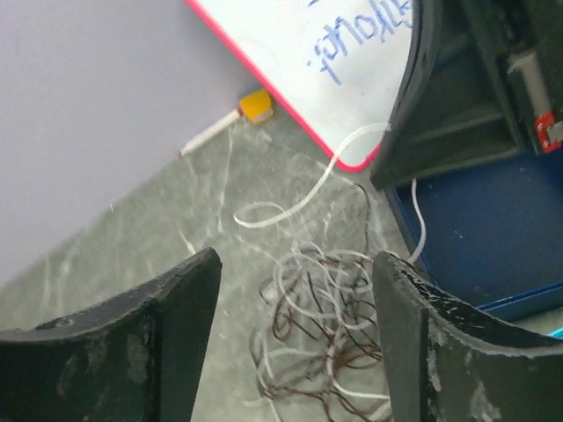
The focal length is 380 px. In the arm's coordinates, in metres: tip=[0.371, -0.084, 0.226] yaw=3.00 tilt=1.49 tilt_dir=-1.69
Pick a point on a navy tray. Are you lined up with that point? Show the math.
Navy tray: pixel (556, 229)
Spot straight below the gripper: (374, 374)
Error right in the image ≈ 0.176 m
Error up in the image ≈ 0.116 m
Image right, in the arm's axes = (cos(yaw), sin(yaw)) = (cos(3.00), sin(3.00)) = (-0.990, 0.141)
Image up, in the arm's axes = (-sin(yaw), cos(yaw)) = (-0.141, -0.990)
Move = error right · image right + error up · image up = 0.176 · (-0.990, 0.141) + 0.116 · (-0.141, -0.990) = (-0.191, -0.090) m
New position = tip + move = (0.371, -0.084) + (-0.191, -0.090) = (0.180, -0.174) m
Length of the move = √((-0.191)² + (-0.090)²) = 0.211 m
Lined up (within 0.02 m)? 0.211 ≥ 0.02, so no
